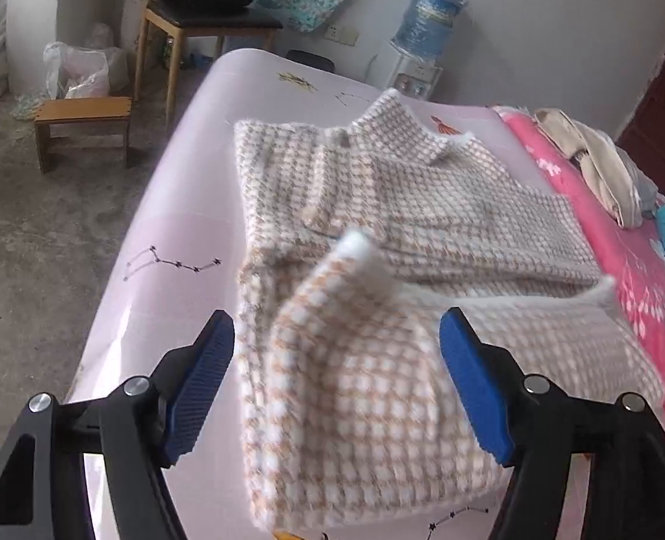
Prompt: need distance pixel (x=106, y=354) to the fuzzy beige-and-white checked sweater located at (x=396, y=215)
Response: 25.5 centimeters

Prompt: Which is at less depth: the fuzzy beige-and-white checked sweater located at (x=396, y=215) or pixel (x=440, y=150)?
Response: The fuzzy beige-and-white checked sweater located at (x=396, y=215)

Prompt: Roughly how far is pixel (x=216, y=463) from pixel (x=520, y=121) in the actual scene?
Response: 83.9 centimeters

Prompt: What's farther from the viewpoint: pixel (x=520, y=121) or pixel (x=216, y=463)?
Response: Pixel (x=520, y=121)

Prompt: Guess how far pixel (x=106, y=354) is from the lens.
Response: 19.4 centimeters

